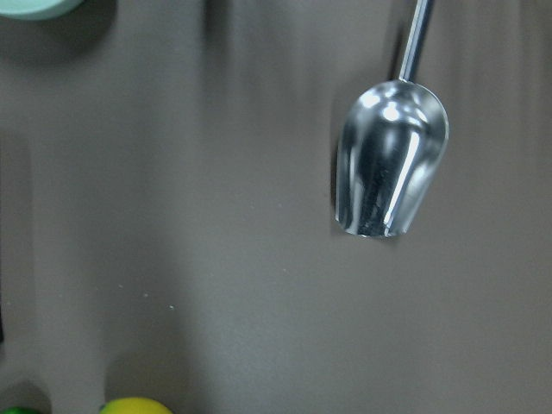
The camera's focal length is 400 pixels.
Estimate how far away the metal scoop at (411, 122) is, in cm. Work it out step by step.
Real size ~ 8.8 cm
Edge pixels: (354, 105), (447, 134)
Apparent size = sqrt((447 - 354)**2 + (134 - 105)**2) = 97 px
Distance from the camera = focal length * real size / apparent size = 400 * 8.8 / 97 = 36.3 cm
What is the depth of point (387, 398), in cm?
40.8
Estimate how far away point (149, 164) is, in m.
0.369
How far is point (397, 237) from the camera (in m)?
0.398
